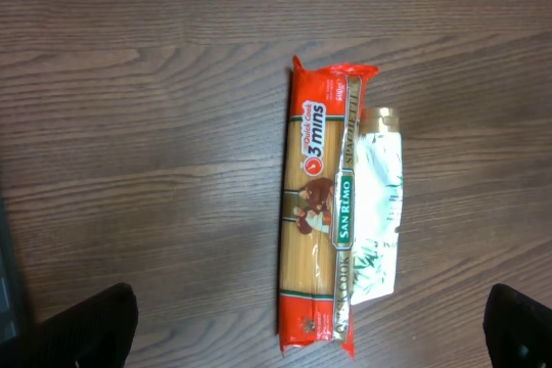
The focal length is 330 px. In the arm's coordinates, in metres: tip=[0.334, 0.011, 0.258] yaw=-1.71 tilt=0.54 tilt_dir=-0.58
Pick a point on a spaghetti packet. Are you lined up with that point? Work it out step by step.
Spaghetti packet: pixel (329, 87)
Where the gripper would land: (242, 221)
Gap right in the picture ≈ 0.082 m
Gap up in the picture ≈ 0.138 m
Picture right, in the arm's axes = (cos(yaw), sin(yaw)) = (cos(-1.71), sin(-1.71)) = (-0.139, -0.990)
Picture up, in the arm's axes = (-sin(yaw), cos(yaw)) = (0.990, -0.139)
Move = gap right × picture right + gap up × picture up = 0.082 × (-0.139, -0.990) + 0.138 × (0.990, -0.139) = (0.125, -0.100) m
New position = tip + move = (0.334, 0.011) + (0.125, -0.100) = (0.459, -0.089) m
Distance to move = √(0.125² + (-0.100)²) = 0.160 m
Lined up (within 0.02 m)? 0.160 ≥ 0.02, so no
